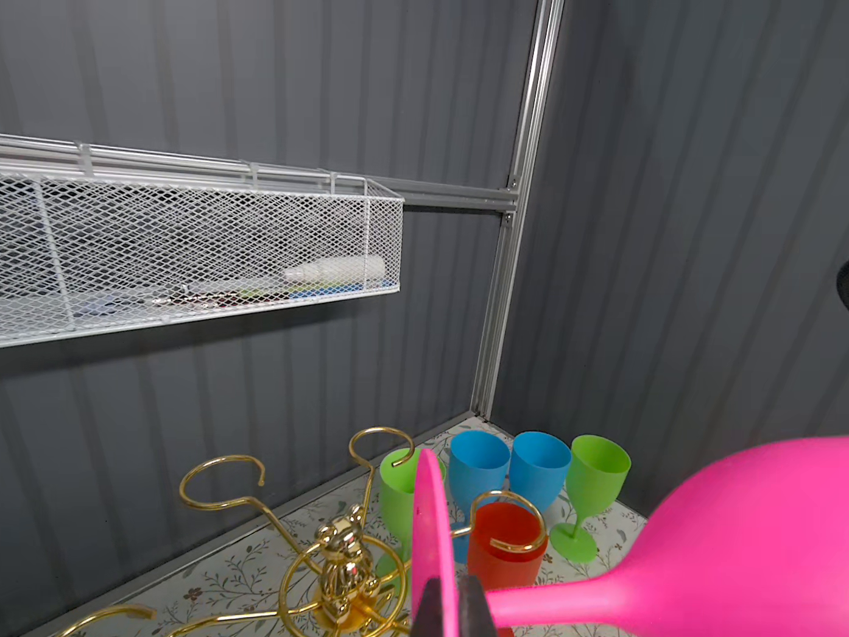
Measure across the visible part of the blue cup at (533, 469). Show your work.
Actual size ≈ 7.5 cm
Edge pixels: (510, 461), (564, 480)
Apparent size = √((564 - 510)² + (480 - 461)²) = 57 px
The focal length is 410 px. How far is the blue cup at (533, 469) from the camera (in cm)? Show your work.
Depth = focal length · actual size / apparent size = 410 · 7.5 / 57 = 53.9 cm
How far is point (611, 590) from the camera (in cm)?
10.4
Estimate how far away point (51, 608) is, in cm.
48.0
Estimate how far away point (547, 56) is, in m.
0.727
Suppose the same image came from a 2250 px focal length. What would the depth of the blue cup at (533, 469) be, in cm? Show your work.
Depth = focal length · actual size / apparent size = 2250 · 7.5 / 57 = 296.1 cm
